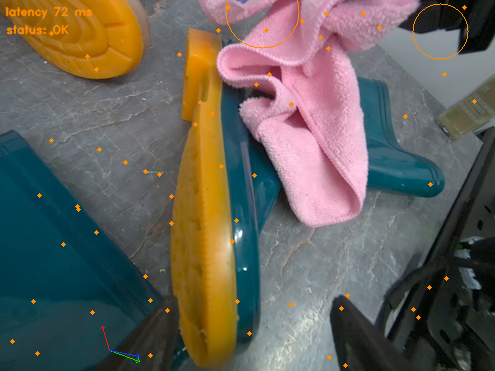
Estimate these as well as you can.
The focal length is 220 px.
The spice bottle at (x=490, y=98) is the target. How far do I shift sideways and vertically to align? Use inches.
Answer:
right: 12.3 in; up: 1.9 in
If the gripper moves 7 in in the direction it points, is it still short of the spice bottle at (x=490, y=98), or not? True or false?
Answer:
true
